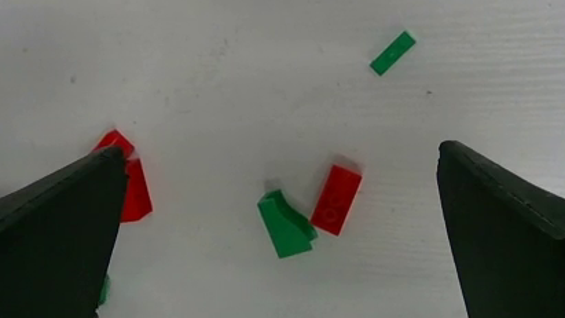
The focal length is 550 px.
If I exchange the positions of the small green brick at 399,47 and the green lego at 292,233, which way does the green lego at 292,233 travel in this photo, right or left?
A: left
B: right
B: right

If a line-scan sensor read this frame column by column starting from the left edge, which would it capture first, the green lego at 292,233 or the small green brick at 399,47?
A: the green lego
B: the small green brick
A: the green lego

